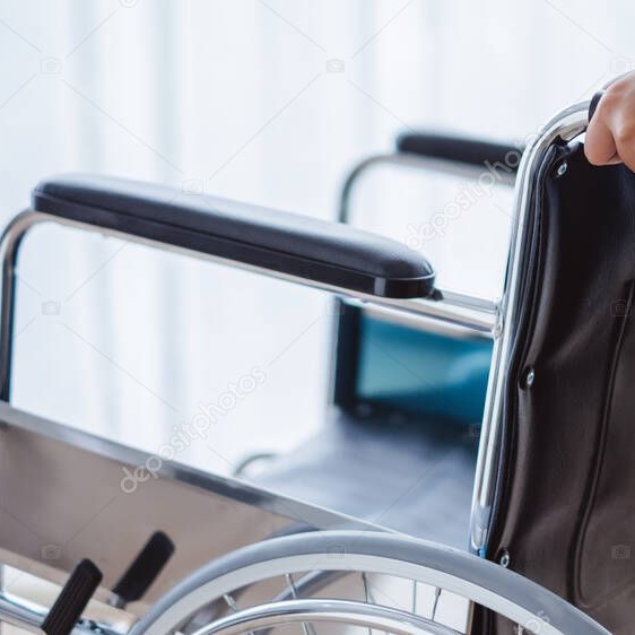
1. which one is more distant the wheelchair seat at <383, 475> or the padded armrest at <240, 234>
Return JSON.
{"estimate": "wheelchair seat"}
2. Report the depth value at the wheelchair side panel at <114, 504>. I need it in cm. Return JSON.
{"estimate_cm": 142}
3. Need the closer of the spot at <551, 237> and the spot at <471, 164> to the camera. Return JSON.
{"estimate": "spot at <551, 237>"}
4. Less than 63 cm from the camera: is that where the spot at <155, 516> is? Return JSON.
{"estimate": false}
